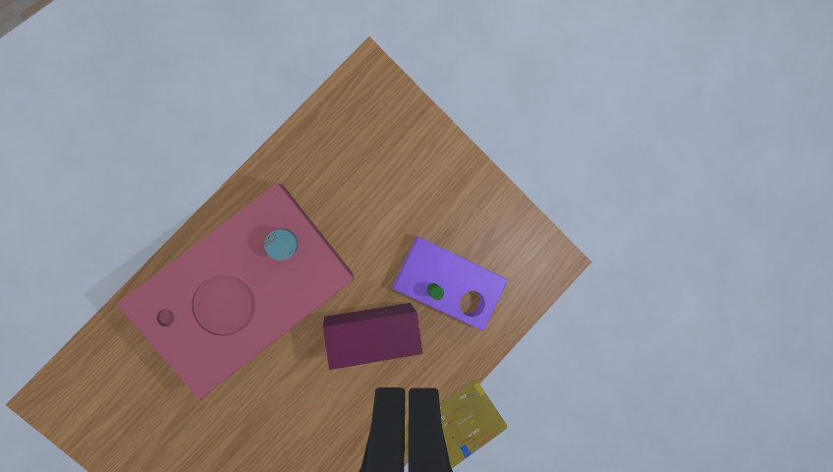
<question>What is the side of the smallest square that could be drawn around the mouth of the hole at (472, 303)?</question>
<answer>~0.9 inches</answer>
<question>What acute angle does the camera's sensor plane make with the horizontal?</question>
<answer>~8°</answer>
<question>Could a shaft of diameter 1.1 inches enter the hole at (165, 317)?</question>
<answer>nope</answer>
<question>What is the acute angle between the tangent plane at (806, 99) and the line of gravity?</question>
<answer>~90°</answer>
